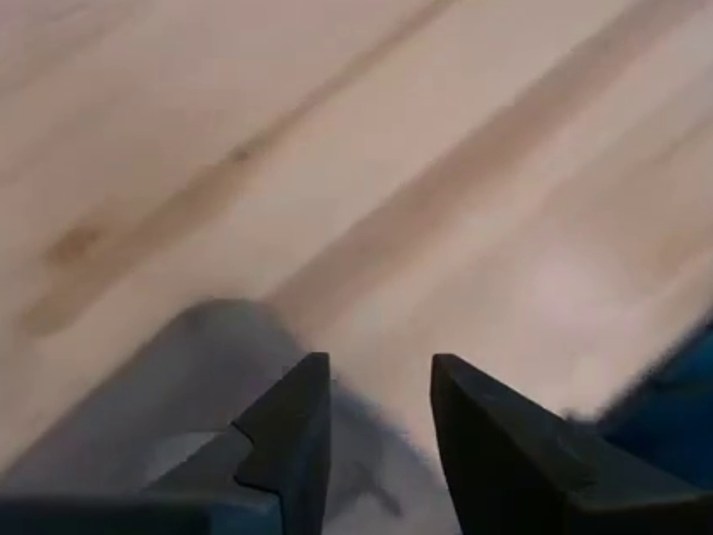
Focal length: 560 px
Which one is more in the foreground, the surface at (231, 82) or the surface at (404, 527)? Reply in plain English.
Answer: In the depth comparison of the surface at (231, 82) and the surface at (404, 527), the closer one is the surface at (231, 82).
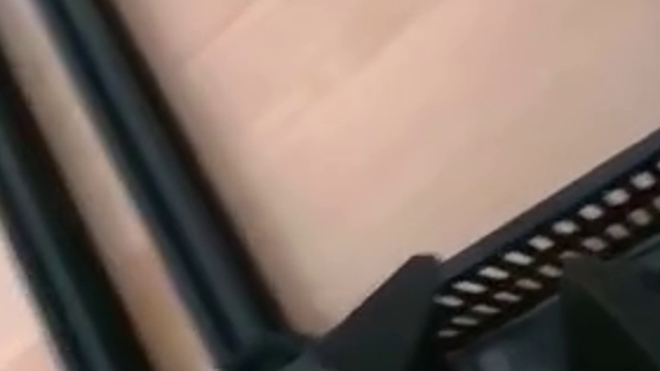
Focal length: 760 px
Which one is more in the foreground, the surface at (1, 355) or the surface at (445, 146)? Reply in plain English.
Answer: In the depth comparison of the surface at (1, 355) and the surface at (445, 146), the closer one is the surface at (445, 146).
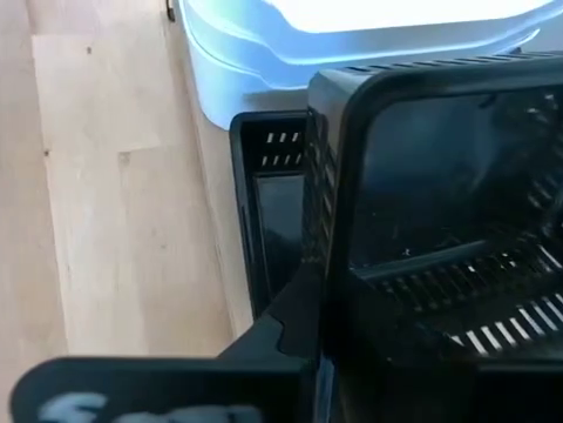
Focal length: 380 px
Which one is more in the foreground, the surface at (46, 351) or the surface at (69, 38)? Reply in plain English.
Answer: In the depth comparison of the surface at (46, 351) and the surface at (69, 38), the closer one is the surface at (46, 351).
